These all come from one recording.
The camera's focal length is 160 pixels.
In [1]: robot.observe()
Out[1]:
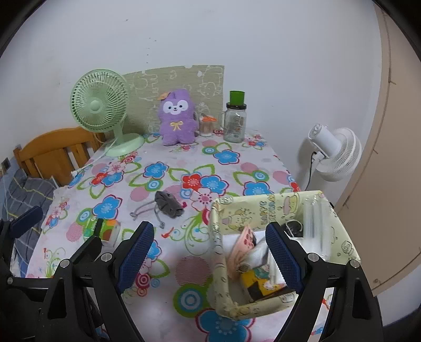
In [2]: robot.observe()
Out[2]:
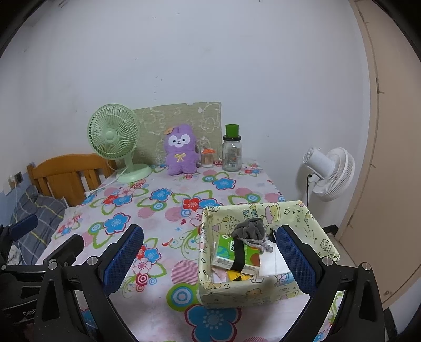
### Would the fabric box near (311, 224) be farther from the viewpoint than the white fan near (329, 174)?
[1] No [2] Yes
1

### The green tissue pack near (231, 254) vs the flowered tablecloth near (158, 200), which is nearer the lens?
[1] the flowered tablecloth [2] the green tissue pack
2

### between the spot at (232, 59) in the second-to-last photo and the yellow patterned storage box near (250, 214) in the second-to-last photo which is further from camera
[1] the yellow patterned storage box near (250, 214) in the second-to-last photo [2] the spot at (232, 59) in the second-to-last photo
2

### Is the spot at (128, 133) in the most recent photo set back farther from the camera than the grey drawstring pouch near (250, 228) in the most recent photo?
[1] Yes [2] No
1

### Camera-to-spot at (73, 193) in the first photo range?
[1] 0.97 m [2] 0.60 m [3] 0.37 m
3

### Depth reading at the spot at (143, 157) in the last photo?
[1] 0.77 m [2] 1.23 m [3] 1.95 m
1

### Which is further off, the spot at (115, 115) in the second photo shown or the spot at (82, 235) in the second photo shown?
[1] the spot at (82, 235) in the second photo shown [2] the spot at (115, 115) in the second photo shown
2

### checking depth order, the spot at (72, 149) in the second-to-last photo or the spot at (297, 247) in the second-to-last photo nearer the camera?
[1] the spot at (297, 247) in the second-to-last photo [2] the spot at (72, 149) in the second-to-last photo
1

